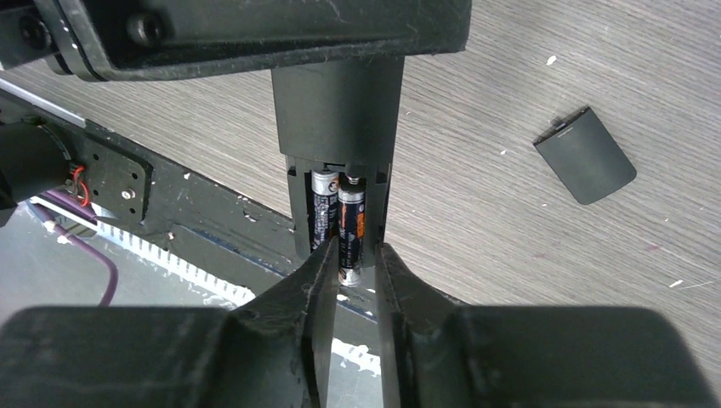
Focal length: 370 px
> For the spot at x=638, y=364 and the spot at x=697, y=257, which is farther from the camera?
The spot at x=697, y=257
> Estimate depth: the spot at x=695, y=55. Report lengths in cm.
About 20.1 cm
> Could you estimate how far the spot at x=154, y=118 is from the camera, in cm?
About 30.6 cm
> I'd like the distance from the camera to the spot at x=281, y=36. Report lengths in cm.
About 8.5 cm
> What is the depth value of the spot at x=271, y=195, in cm?
About 31.2 cm
> Depth reading at the spot at x=650, y=105, in cm?
About 21.6 cm
